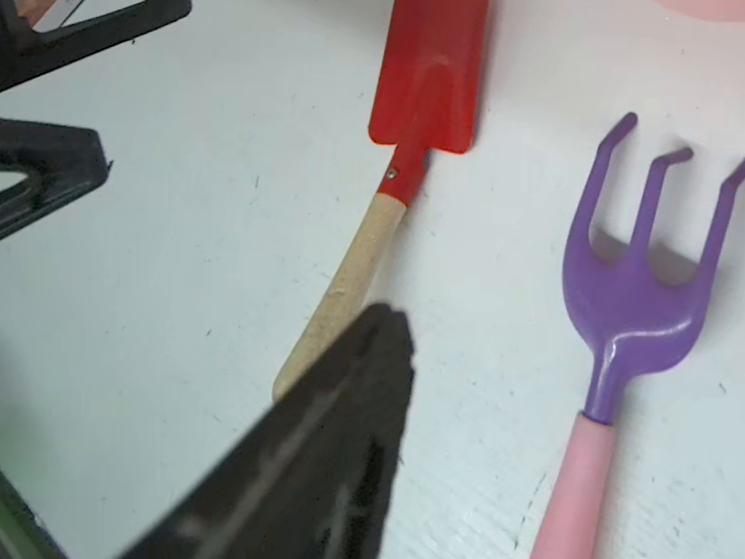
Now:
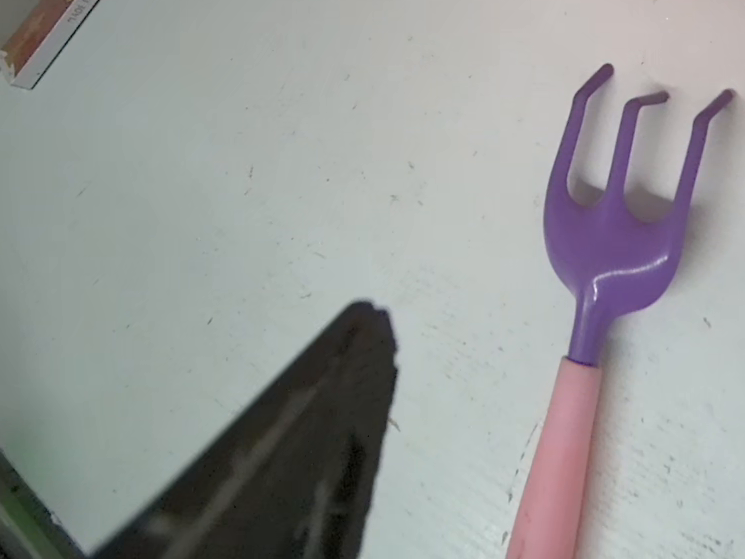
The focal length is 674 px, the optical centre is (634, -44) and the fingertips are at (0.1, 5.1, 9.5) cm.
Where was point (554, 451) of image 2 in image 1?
[567, 506]
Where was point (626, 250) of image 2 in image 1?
[648, 311]
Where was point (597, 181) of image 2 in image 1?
[620, 236]
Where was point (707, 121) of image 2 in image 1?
[734, 187]
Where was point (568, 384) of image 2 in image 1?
[582, 441]
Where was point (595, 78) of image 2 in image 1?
[620, 127]
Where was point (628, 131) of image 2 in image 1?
[654, 189]
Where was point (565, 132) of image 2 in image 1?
[588, 181]
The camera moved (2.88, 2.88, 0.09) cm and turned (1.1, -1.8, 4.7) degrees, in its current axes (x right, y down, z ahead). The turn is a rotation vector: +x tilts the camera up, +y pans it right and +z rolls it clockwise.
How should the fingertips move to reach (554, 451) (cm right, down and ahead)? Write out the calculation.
Match in image 1: (567, 506)
Lens distortion: small
With the camera's turn undone = (567, 506) rotated by (-1.1, 1.8, -4.7) degrees = (634, 530)
Parallax in x = 634 − 554 = 80 px
Pixels from centre = 634 − 634 = 0 px
Depth = (focal length × move right − pixels from centre × move ahead) / parallax = (674 × 2.88 − 0 × 0.09) / 80 = (1941.12 − 0) / 80 = 1941.12 / 80 = 24.3 cm
Right of the camera ≈ -2.9 cm
Down from the camera ≈ 16.7 cm
From the fingertips = (right, down, depth) − fingertips = (-2.9, 16.7, 24.3) − (0.1, 5.1, 9.5) = (-3.0, 11.6, 14.8) cm
If I closed now, would that point be between the fingertips? no
